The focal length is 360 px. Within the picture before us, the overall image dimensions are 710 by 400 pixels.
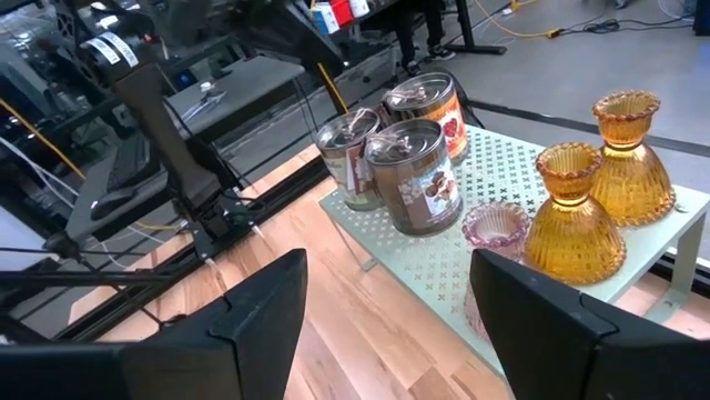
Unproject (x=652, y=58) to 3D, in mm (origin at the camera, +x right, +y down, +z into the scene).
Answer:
(1697, -824, 2078)

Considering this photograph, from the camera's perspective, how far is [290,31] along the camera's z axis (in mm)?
286

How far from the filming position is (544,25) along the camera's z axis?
2.968 meters

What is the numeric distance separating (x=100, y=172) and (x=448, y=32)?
3218 mm

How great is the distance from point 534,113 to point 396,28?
1.564 m

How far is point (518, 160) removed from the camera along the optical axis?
15.34 inches

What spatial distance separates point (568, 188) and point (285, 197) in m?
0.617

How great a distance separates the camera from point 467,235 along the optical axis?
21.0 cm

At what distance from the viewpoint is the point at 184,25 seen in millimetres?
228

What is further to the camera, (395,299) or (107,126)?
(107,126)

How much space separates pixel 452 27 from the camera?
3.525m

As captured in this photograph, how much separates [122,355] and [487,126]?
7.683 feet

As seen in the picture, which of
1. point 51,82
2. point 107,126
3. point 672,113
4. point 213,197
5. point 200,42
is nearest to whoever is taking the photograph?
point 200,42

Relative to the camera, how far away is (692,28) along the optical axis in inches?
84.79

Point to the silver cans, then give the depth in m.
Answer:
(413, 176), 0.311 m

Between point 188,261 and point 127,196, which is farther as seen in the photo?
point 127,196

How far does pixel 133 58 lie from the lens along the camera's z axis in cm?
46.1

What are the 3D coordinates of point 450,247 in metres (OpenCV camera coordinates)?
(0.082, 0.044, 0.332)
